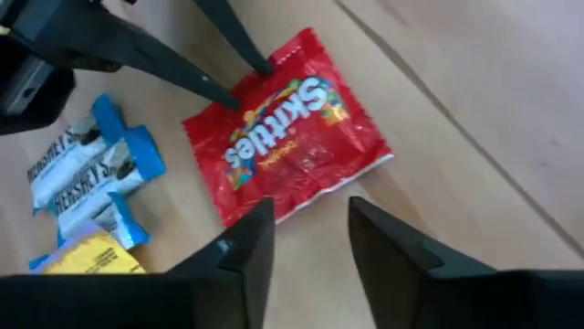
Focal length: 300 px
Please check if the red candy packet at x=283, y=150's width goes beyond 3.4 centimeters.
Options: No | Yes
Yes
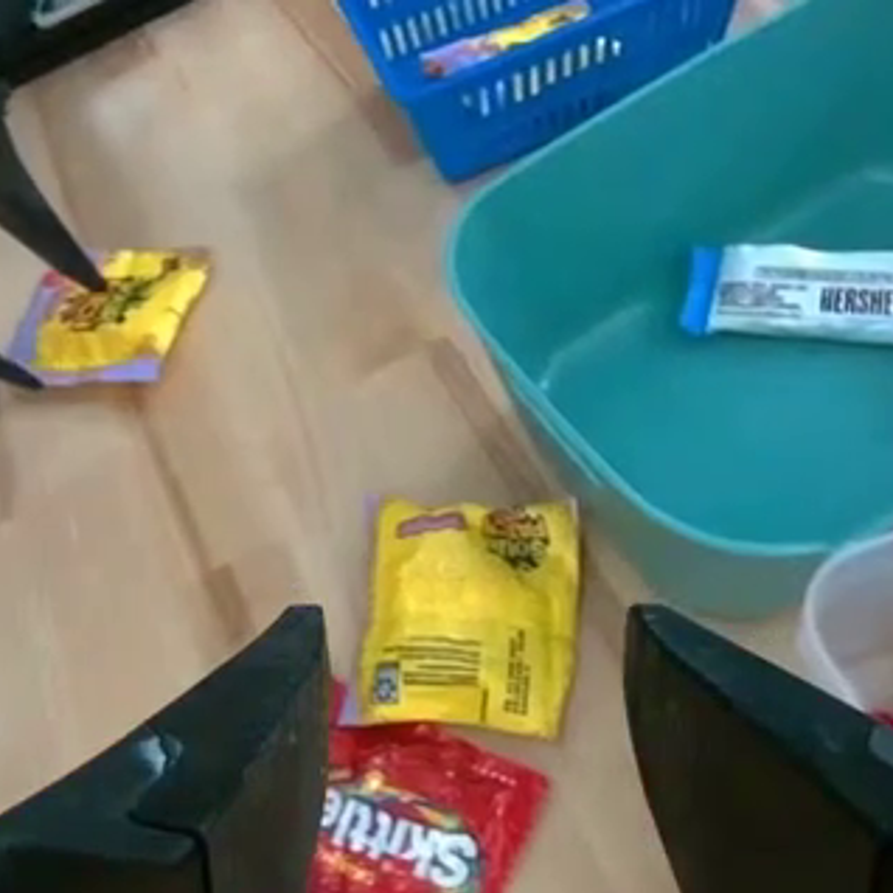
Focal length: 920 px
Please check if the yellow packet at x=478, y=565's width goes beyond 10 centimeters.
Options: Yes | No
No
